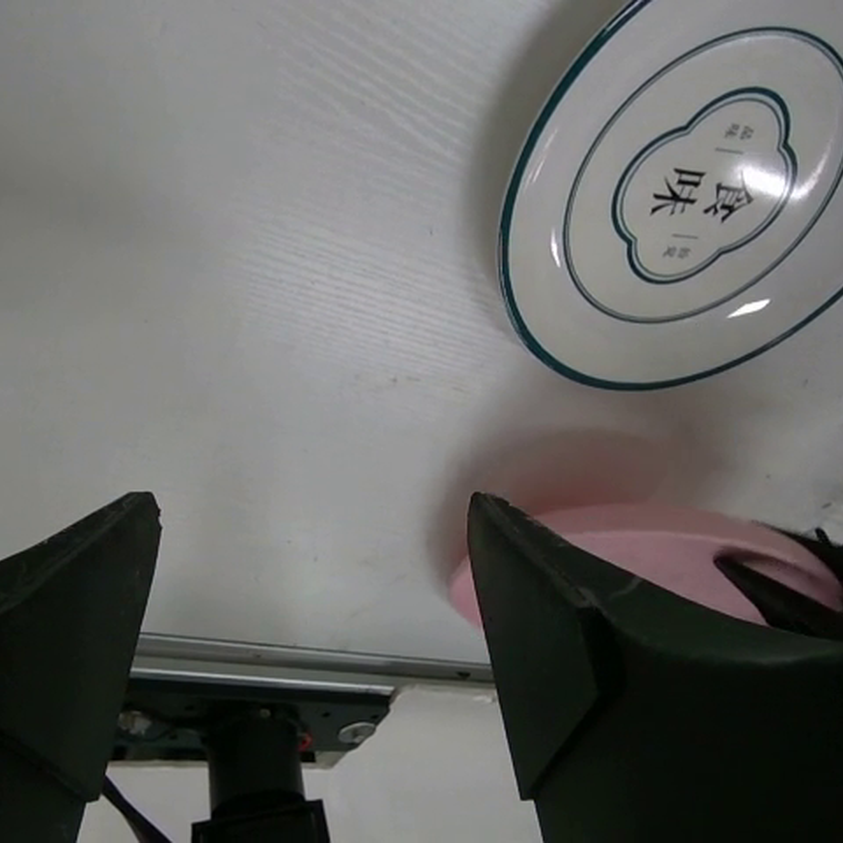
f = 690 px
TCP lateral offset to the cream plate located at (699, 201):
right: 0.151 m
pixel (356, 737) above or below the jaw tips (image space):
below
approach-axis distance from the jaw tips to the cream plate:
0.159 m
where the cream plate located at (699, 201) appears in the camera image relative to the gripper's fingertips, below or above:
above
